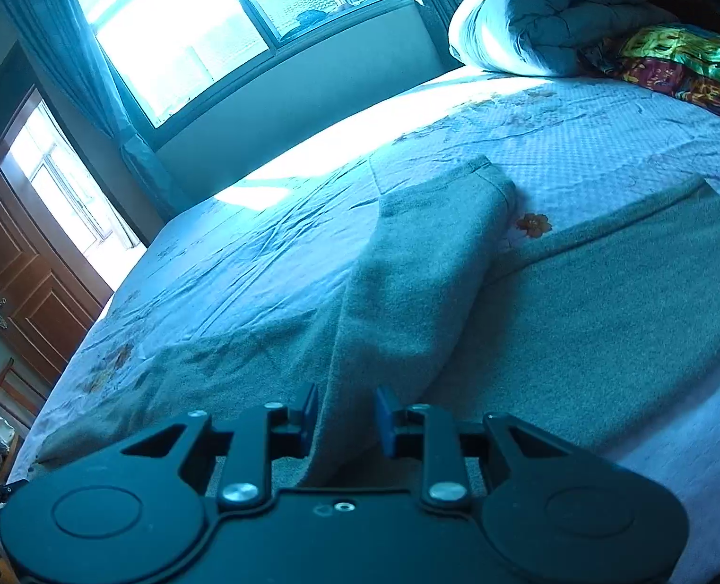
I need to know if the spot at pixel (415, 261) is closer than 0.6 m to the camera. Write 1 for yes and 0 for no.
1
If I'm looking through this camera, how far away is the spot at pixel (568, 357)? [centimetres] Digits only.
16.3
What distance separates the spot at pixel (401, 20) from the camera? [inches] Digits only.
52.8
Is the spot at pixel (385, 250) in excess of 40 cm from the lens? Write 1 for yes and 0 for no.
0
